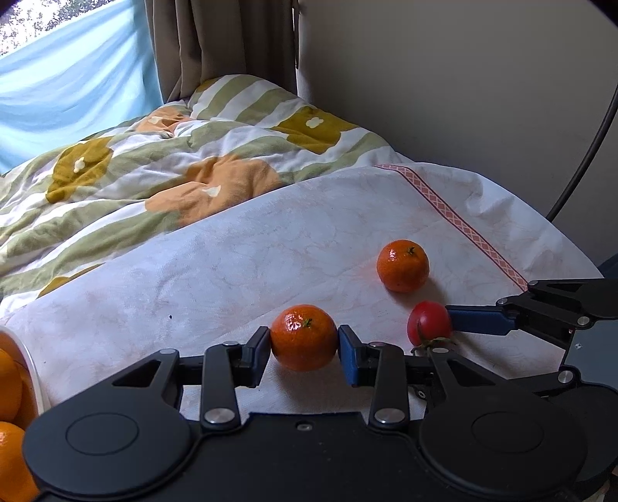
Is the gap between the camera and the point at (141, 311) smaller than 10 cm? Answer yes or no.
No
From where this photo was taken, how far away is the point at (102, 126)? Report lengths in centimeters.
Roughly 97.0 cm
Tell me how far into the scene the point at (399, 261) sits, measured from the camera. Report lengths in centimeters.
Roughly 19.0 cm
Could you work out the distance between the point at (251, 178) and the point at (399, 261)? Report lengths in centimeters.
Roughly 46.6 cm
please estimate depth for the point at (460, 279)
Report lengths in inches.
Roughly 8.5 in
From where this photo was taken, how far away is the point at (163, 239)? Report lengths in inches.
Roughly 9.5 in
